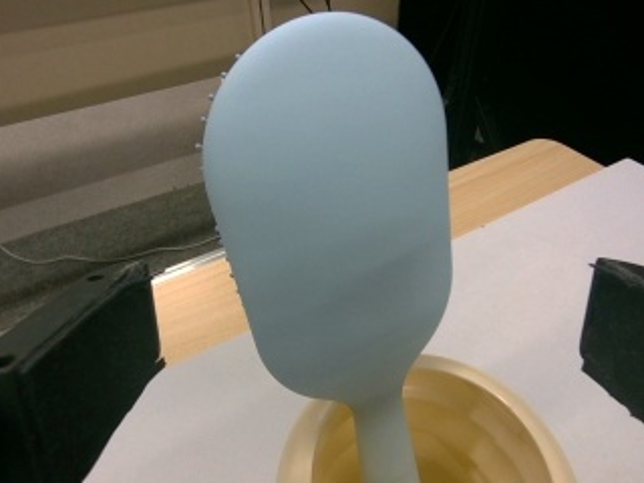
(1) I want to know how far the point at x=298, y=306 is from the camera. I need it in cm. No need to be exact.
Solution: Its depth is about 12 centimetres.
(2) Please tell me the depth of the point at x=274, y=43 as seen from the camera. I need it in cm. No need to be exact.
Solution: About 10 centimetres from the camera.
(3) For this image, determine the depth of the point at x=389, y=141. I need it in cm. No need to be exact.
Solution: It's roughly 11 centimetres from the lens.
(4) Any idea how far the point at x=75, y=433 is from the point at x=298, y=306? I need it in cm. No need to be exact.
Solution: 7 centimetres or so.
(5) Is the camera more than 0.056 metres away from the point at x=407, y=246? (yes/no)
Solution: Yes
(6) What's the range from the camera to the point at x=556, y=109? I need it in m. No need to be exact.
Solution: That's 1.03 metres.
